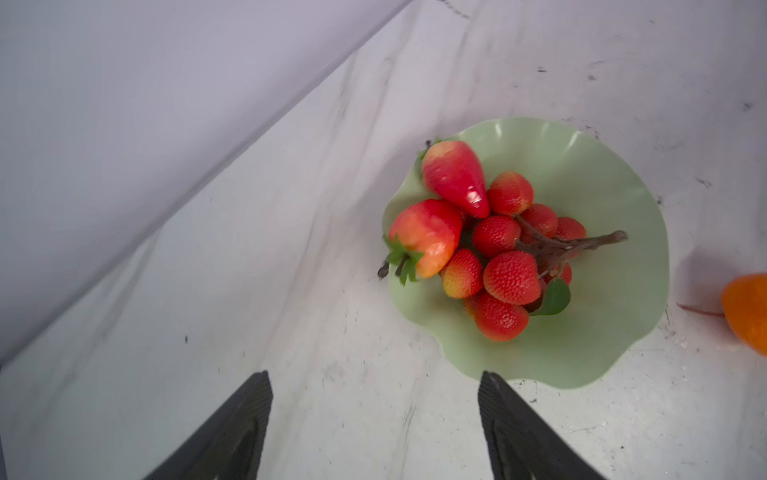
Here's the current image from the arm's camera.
For the fruit bowl @ x=571, y=345, the stationary target, which direction must the strawberry @ x=454, y=177 be moved horizontally in the image? Format: JSON
Answer:
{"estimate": "right"}
What camera-frame translation would place the orange-yellow fruit @ x=461, y=274 exactly where the fruit bowl @ x=571, y=345 is (left/right, up/down, forward/back)? Report lengths in metres. Round it. Positive means left and up and forward. Format: JSON
Answer:
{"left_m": -0.09, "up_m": -0.05, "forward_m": -0.01}
With the gripper camera view in mind, would the strawberry @ x=454, y=177 be narrower than 0.04 m? Format: JSON
Answer:
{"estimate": false}
Assuming the orange-yellow fruit @ x=461, y=274 stays put, should the strawberry @ x=454, y=177 be carried down or up in the picture to reach it? Format: JSON
Answer:
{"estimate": "down"}
